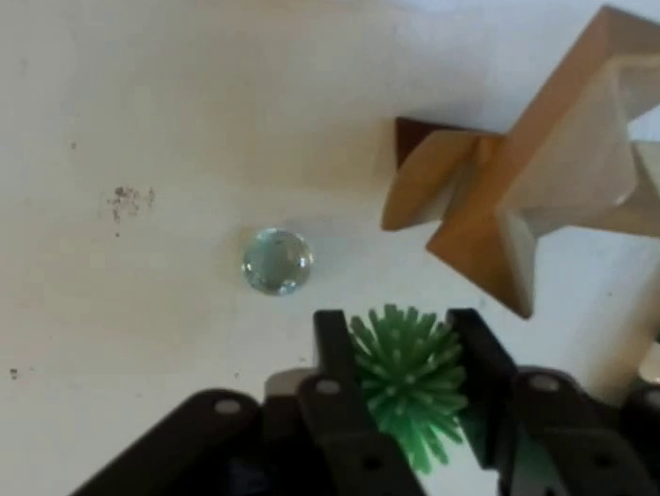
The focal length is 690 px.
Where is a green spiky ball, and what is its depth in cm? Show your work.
Location: (412, 383)
Edge pixels: (398, 305), (429, 472)
Apparent size = sqrt((429 - 398)**2 + (472 - 305)**2) = 170 px
True size ~ 3.9 cm
Depth = focal length * true size / apparent size = 690 * 3.9 / 170 = 15.8 cm
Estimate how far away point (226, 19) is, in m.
0.181
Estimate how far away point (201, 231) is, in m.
0.196
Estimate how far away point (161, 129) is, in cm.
18.8
